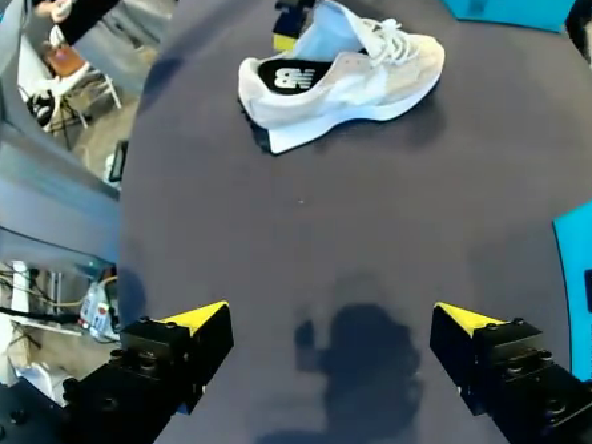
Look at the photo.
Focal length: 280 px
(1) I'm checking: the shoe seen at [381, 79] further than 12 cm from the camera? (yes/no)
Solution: Yes.
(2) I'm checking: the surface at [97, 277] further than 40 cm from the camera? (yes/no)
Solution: Yes.
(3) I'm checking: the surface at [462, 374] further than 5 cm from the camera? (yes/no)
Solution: Yes.
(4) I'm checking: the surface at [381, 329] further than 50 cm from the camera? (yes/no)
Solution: No.
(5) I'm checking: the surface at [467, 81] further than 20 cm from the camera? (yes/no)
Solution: Yes.
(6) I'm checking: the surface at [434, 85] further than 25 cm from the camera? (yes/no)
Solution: Yes.
